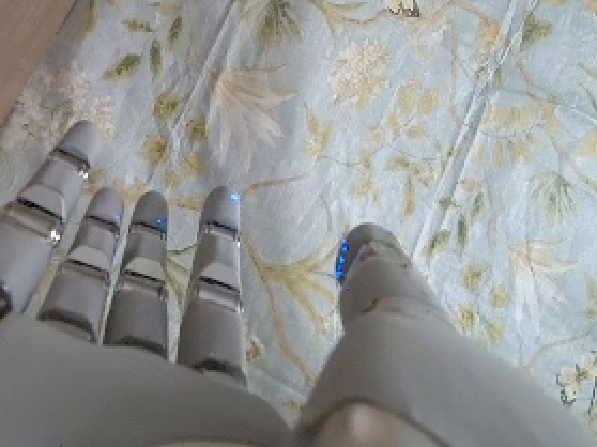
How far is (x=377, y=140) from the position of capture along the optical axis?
62.0 centimetres

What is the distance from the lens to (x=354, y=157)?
0.603 metres

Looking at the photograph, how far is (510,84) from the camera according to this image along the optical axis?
709 millimetres

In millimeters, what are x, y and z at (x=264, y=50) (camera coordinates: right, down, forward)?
(-44, -183, 560)

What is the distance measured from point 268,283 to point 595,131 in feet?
1.604

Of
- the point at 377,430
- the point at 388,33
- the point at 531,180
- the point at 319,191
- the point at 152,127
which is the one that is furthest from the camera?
the point at 531,180

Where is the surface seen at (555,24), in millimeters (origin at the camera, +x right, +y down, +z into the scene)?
(320, -240, 742)

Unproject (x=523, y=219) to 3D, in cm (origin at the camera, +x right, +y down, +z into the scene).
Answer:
(27.2, -0.3, 70.4)

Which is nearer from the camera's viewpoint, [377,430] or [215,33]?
[377,430]

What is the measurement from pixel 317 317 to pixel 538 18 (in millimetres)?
476

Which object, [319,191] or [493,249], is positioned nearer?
[319,191]

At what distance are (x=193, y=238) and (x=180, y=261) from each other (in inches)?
1.14

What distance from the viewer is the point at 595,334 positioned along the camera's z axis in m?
0.735

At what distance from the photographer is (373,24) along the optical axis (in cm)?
61.9

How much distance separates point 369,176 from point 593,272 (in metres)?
0.337

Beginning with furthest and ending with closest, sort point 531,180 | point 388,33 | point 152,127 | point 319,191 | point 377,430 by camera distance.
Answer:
point 531,180 > point 388,33 > point 319,191 > point 152,127 > point 377,430

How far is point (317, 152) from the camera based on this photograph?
577 millimetres

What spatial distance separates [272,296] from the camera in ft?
1.804

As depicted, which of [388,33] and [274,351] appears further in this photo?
[388,33]

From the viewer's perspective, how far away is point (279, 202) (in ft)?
1.820

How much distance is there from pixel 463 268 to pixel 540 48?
29.0 cm

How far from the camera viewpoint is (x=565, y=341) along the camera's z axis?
718 mm

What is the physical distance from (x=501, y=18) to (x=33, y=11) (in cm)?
58.2
